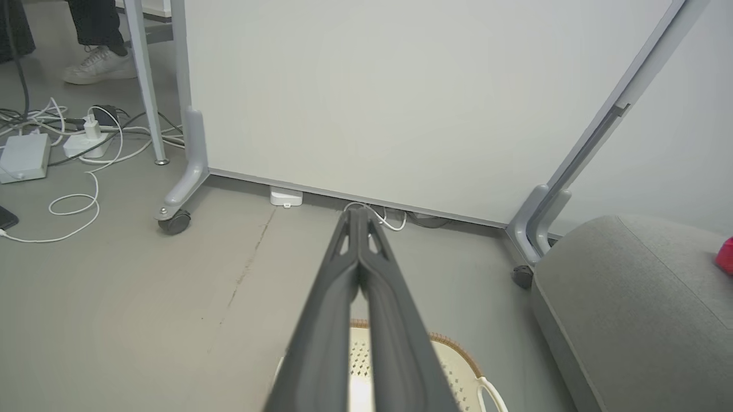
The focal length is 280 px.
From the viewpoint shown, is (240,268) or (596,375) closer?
(596,375)

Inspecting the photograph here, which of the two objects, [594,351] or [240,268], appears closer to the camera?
[594,351]

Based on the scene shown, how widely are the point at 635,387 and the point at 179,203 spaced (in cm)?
93.0

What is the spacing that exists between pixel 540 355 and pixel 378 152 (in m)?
0.619

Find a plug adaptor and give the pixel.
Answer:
[86, 143]

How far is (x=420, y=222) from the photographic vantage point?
3.015ft

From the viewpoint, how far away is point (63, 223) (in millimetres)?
614

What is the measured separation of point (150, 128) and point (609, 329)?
3.884 ft

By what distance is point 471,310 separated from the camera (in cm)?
69.3

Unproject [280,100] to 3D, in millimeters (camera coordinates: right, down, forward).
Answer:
(-207, -228, 664)

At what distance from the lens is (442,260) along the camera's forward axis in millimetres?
813

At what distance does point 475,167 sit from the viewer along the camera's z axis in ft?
2.539

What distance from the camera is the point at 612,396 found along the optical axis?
424 mm

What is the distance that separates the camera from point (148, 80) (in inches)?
29.39

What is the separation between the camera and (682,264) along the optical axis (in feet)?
1.386

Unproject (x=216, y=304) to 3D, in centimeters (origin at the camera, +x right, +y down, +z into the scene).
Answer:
(-30.5, 21.7, 55.7)

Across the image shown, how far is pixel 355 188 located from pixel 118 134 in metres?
0.837

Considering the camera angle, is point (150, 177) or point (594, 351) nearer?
point (594, 351)
